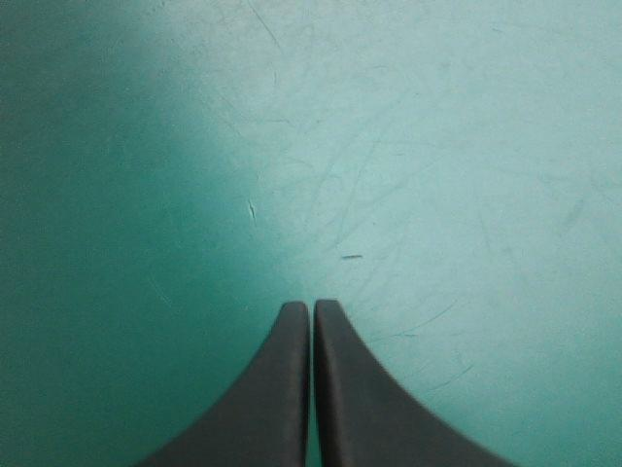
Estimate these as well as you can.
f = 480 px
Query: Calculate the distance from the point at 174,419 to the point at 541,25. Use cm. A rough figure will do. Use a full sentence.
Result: A straight line from the point at 174,419 to the point at 541,25 would be 25 cm long.
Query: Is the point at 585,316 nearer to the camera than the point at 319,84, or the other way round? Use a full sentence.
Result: Between the point at 319,84 and the point at 585,316, the one more in the foreground is the point at 585,316.
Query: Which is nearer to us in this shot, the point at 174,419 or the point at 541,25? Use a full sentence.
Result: Between the point at 174,419 and the point at 541,25, the one closer to the camera is the point at 174,419.
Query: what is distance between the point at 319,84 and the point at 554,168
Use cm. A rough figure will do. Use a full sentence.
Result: The point at 319,84 and the point at 554,168 sit about 12 cm from each other.
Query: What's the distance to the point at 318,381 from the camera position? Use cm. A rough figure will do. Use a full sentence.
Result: The z-distance from the camera to the point at 318,381 is 10 cm.
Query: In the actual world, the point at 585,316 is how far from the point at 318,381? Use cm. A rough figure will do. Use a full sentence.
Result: The point at 585,316 and the point at 318,381 are 16 cm apart.
